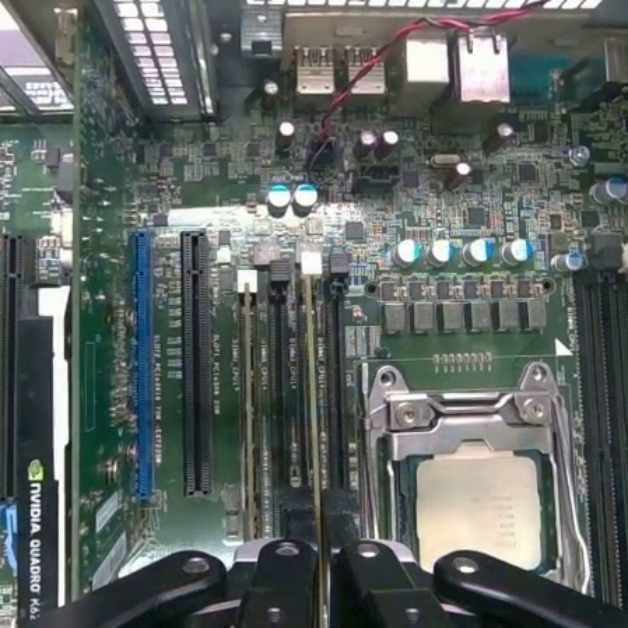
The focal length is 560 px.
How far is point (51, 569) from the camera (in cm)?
12.2
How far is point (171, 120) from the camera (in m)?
0.203
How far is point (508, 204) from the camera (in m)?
0.207
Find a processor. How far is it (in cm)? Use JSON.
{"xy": [477, 508], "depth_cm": 18.9}
